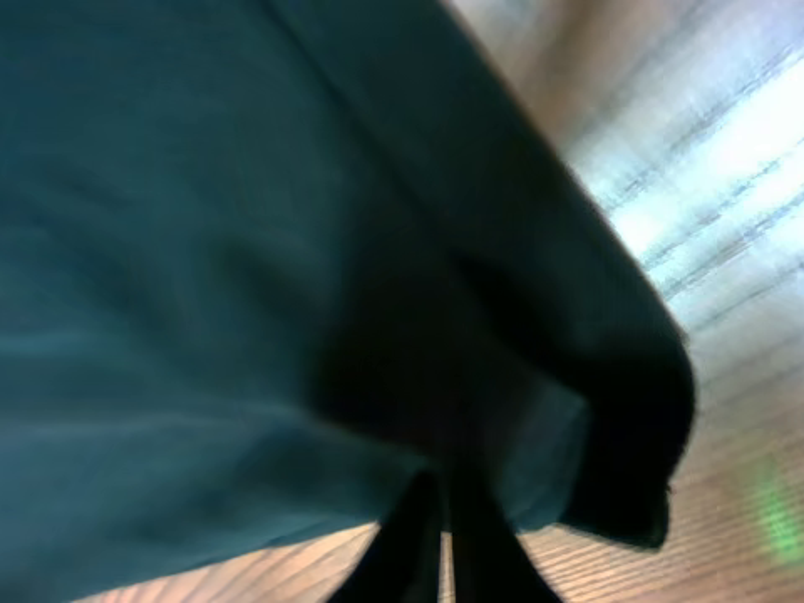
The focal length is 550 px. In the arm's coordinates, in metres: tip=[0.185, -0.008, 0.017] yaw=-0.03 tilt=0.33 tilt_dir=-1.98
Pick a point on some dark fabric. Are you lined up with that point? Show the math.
Dark fabric: at (268, 257)
Where the gripper would land: (460, 377)
Gap right in the picture ≈ -0.037 m
Gap up in the picture ≈ 0.027 m
Picture right, in the arm's axes = (cos(yaw), sin(yaw)) = (cos(-0.03), sin(-0.03)) = (1.000, -0.030)
Picture up, in the arm's axes = (-sin(yaw), cos(yaw)) = (0.030, 1.000)
Move = gap right × picture right + gap up × picture up = -0.037 × (1.000, -0.030) + 0.027 × (0.030, 1.000) = (-0.036, 0.028) m
New position = tip + move = (0.185, -0.008) + (-0.036, 0.028) = (0.149, 0.020) m
Distance to move = √((-0.036)² + 0.028²) = 0.046 m
Lined up (within 0.02 m)? 0.046 ≥ 0.02, so no
